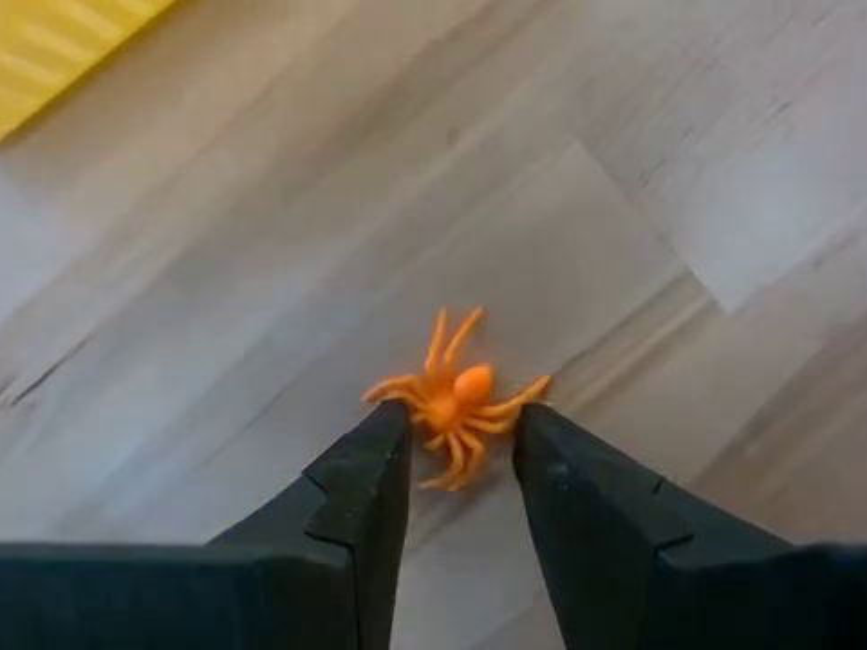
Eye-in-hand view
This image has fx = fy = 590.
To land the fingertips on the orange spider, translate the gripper 0.6 cm to the left, 1.0 cm up and 0.6 cm back.
